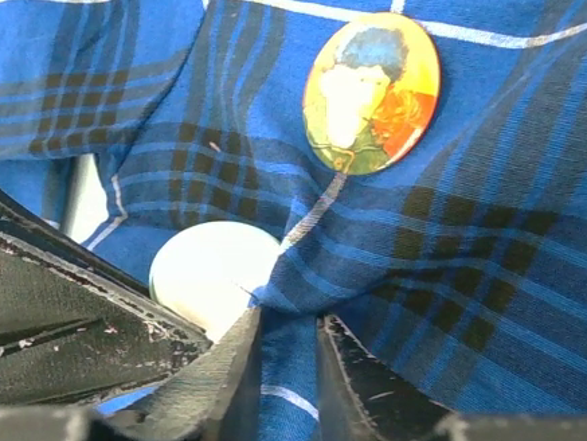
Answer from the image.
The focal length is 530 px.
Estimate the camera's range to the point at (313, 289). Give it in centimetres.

14.3 centimetres.

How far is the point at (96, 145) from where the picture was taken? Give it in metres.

0.207 metres.

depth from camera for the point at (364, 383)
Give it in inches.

3.5 inches.

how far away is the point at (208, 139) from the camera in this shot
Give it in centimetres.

18.9 centimetres.

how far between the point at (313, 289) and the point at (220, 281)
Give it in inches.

1.2 inches.

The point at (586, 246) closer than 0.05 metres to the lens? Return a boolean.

False

